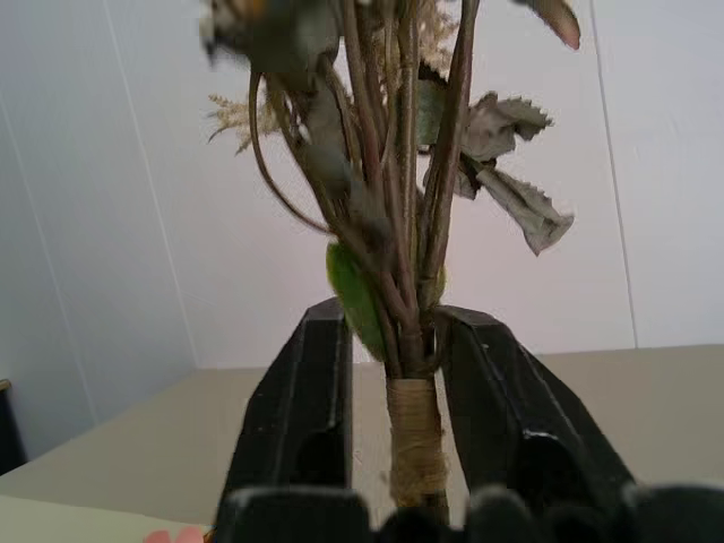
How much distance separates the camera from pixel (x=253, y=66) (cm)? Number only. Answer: 7.8
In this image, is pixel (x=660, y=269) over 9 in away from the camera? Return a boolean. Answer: true
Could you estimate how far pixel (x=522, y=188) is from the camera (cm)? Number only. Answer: 11.3
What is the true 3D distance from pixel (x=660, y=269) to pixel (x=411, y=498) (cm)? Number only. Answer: 61.4
